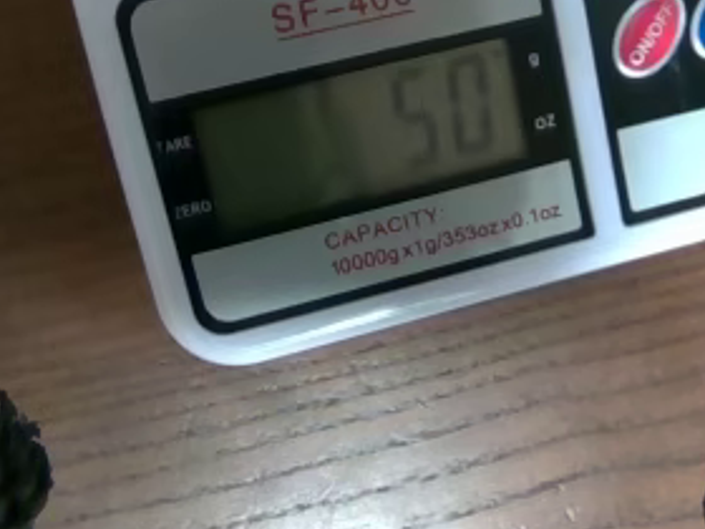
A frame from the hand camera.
Measured along its longest side, the display at 341,132 is about 5.2 centimetres.
The display at 341,132 has a depth from the camera of 13.1 centimetres.
The display at 341,132 measures 2.0 centimetres across.
